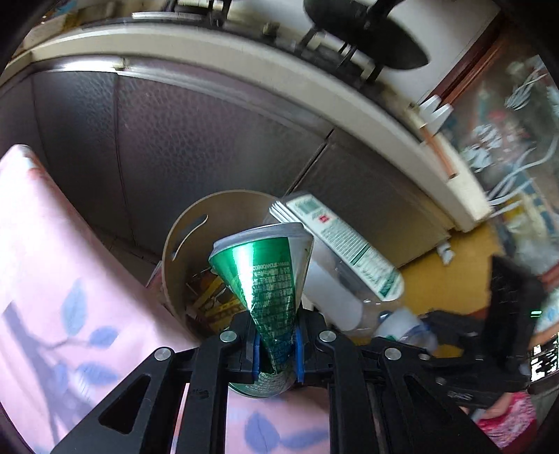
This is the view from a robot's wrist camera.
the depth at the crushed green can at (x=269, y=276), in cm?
Depth: 9.0 cm.

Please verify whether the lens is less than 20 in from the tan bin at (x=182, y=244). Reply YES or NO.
YES.

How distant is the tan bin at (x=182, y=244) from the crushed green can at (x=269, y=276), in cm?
My estimate is 18.8 cm.

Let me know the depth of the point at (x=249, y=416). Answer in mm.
Maybe 119 mm.

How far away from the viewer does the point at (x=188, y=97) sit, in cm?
I'd estimate 25.0 cm.

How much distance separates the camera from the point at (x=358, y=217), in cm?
Somewhere near 40.0 cm.

